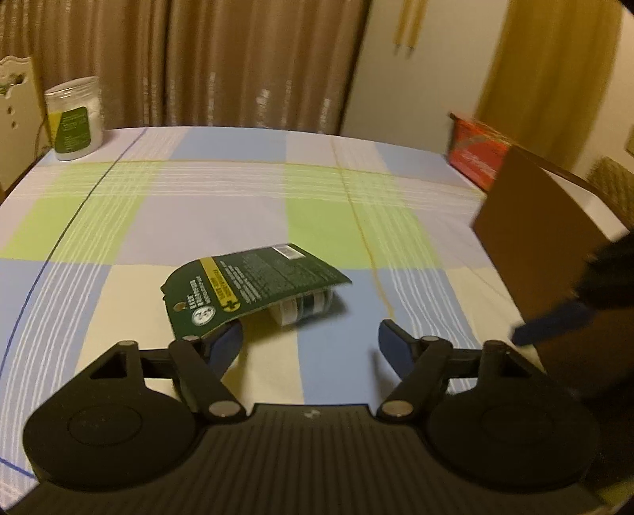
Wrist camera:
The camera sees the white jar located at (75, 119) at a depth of 26cm.
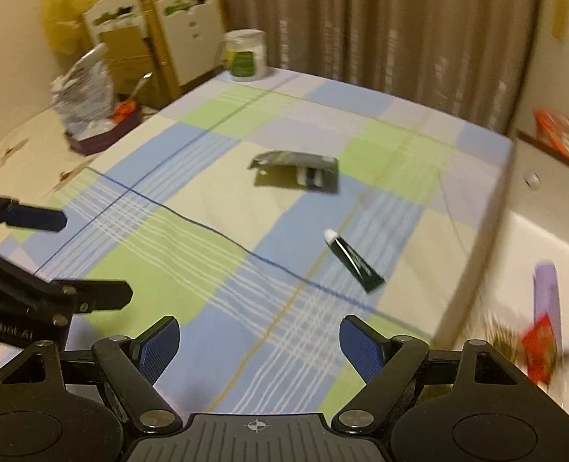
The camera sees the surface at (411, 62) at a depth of 133cm.
